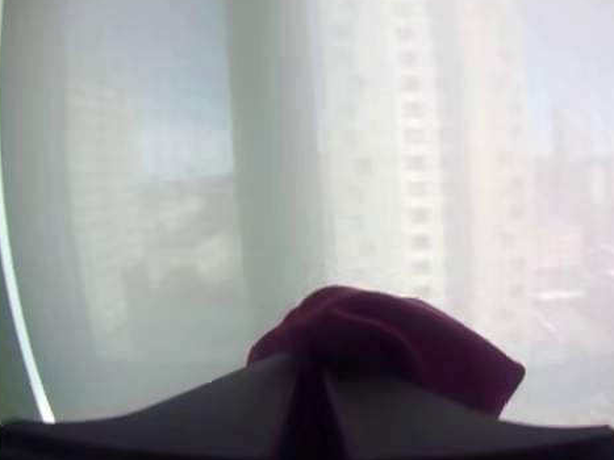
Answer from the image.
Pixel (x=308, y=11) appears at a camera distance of 646 mm.
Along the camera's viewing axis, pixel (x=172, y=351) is 746 mm out.
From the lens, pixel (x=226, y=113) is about 682 mm away.
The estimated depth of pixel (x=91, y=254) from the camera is 733 mm.
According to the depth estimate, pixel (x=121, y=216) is 719 mm from the camera.
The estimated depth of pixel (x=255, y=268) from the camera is 717 mm.
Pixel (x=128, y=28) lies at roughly 664 mm from the camera.
